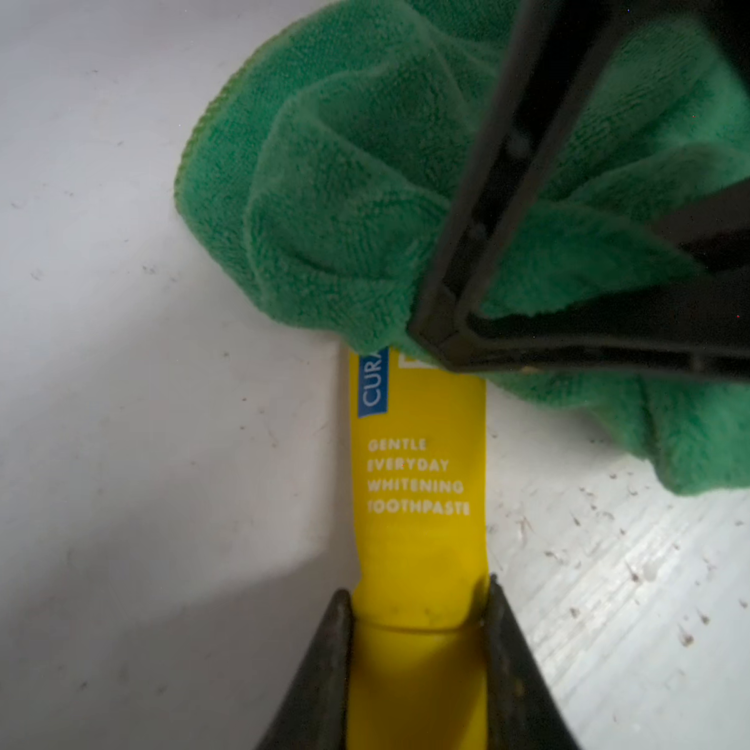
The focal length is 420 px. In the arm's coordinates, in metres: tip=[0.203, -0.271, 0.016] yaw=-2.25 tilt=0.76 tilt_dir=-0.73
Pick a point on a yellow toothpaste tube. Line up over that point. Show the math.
Yellow toothpaste tube: pixel (420, 479)
Spot straight below the gripper: (407, 606)
Offset right in the picture ≈ 0.002 m
Offset up in the picture ≈ 0.026 m
Picture right, in the arm's axes = (cos(yaw), sin(yaw)) = (cos(-2.25), sin(-2.25)) = (-0.628, -0.778)
Picture up, in the arm's axes = (-sin(yaw), cos(yaw)) = (0.778, -0.628)
Move = offset right × picture right + offset up × picture up = 0.002 × (-0.628, -0.778) + 0.026 × (0.778, -0.628) = (0.019, -0.018) m
Target = tip + move = (0.203, -0.271) + (0.019, -0.018) = (0.222, -0.289) m
Length of the move = √(0.019² + (-0.018)²) = 0.026 m
Already lined up (within 0.02 m)? 0.026 ≥ 0.02, so no
